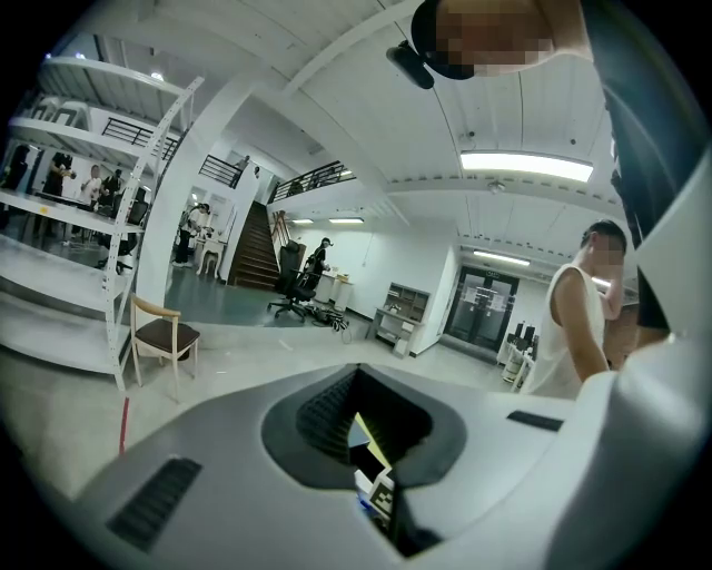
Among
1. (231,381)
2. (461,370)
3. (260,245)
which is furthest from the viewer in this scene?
(260,245)

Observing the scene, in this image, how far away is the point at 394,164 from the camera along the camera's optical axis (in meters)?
1.979

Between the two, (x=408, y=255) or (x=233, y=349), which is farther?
(x=408, y=255)

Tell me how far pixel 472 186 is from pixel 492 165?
738mm

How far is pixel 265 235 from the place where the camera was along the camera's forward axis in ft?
13.790

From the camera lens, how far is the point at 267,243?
4157 mm

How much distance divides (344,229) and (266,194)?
386.5cm

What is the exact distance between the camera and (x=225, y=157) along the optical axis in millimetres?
3891

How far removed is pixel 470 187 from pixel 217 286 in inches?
156.12

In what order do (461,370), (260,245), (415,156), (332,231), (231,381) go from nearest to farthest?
(231,381), (415,156), (461,370), (260,245), (332,231)

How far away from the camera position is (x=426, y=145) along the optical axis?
58.02 inches

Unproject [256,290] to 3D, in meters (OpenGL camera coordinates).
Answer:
(-1.972, -0.110, -3.018)

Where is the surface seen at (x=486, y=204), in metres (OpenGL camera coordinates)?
(1.959, 1.210, -2.014)

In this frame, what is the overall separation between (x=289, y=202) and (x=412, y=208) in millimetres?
3490

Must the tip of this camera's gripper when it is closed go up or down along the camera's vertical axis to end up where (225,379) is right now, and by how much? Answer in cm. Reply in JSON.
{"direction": "down", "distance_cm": 74.6}

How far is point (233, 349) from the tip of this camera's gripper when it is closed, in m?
2.016

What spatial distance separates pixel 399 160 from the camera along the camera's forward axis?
1.879 meters

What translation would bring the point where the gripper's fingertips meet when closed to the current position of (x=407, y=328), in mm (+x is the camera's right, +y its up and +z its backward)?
(896, -736, -2735)

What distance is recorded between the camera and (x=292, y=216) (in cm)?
495.2

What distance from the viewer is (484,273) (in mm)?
4403

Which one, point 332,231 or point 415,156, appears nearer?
point 415,156

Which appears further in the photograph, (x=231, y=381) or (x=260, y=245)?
(x=260, y=245)

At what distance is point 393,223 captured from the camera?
375.1 centimetres

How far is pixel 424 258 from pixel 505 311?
130.10 inches

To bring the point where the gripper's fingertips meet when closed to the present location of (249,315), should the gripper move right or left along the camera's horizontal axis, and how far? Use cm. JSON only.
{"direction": "left", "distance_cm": 131.8}

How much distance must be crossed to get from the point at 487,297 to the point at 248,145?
367.82 inches

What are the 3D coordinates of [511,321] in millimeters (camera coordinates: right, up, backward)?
(4380, -1044, -3708)
